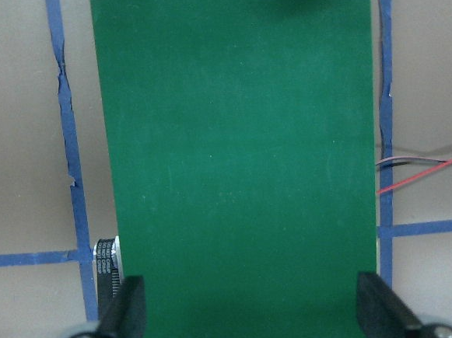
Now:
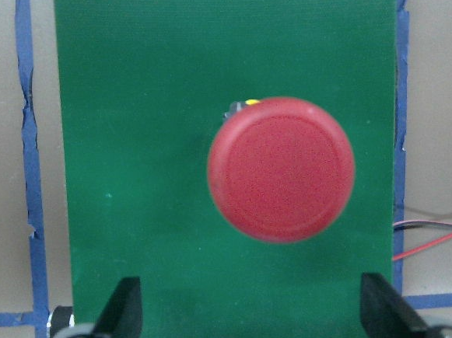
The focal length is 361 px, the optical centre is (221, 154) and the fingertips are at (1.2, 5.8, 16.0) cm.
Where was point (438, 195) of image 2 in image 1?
[422, 135]
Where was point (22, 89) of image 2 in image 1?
[56, 59]
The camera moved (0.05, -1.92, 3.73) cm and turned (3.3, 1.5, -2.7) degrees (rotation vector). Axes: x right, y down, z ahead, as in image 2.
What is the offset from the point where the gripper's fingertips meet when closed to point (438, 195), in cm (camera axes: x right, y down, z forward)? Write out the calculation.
Same point in image 1: (422, 135)
Lens distortion: small
With the camera's turn undone = (422, 135) rotated by (-3.3, -1.5, 2.7) degrees = (410, 165)
Parallax in y = 165 - 195 = -30 px
Pixels from centre = 165 - 154 = 11 px
Depth = (focal length × move down - pixels from centre × move ahead) / parallax = (361 × (-1.92) - 11 × 3.73) / (-30) = (-693.12 - 41.03) / (-30) = -734.15 / (-30) = 24.5 cm
Right of the camera = (x - centre x) × depth / focal length = (438 - 221) × 24.5 / 361 = 14.7 cm
Down from the camera = (y - centre y) × depth / focal length = (195 - 154) × 24.5 / 361 = 2.8 cm
Offset = (right, down, depth) - fingertips = (14.7, 2.8, 24.5) - (1.2, 5.8, 16.0) = (13.5, -3.0, 8.5) cm
Between the fingers? no
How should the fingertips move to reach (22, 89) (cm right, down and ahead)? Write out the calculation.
Same point in image 1: (56, 59)
Lens distortion: small
With the camera's turn undone = (56, 59) rotated by (-3.3, -1.5, 2.7) degrees = (51, 72)
Parallax in x = 51 - 22 = 29 px
Pixels from centre = 51 - 221 = -170 px
Depth = (focal length × move right - pixels from centre × move ahead) / parallax = (361 × 0.05 - (-170) × 3.73) / 29 = (18.05 - (-634.1)) / 29 = 652.15 / 29 = 22.5 cm
Right of the camera = (x - centre x) × depth / focal length = (22 - 221) × 22.5 / 361 = -12.4 cm
Down from the camera = (y - centre y) × depth / focal length = (89 - 154) × 22.5 / 361 = -4.1 cm
Offset = (right, down, depth) - fingertips = (-12.4, -4.1, 22.5) - (1.2, 5.8, 16.0) = (-13.6, -9.9, 6.5) cm
Between the fingers? no
